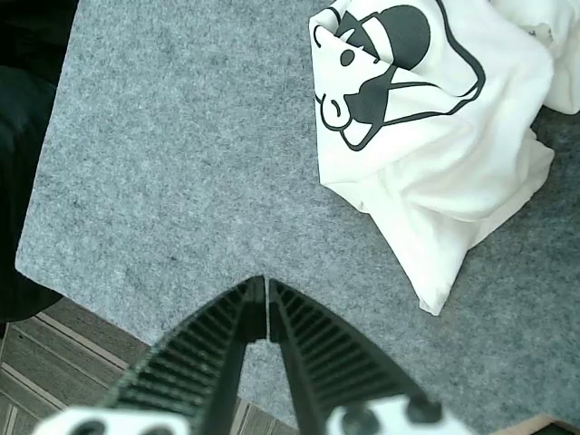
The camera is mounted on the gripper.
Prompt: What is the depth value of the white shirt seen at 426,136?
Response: roughly 21.7 centimeters

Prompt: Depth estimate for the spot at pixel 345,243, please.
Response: roughly 28.4 centimeters

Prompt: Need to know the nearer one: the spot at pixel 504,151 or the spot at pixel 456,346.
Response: the spot at pixel 504,151

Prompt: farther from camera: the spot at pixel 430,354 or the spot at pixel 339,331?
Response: the spot at pixel 430,354

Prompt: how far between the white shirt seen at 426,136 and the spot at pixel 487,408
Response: roughly 17.5 centimeters

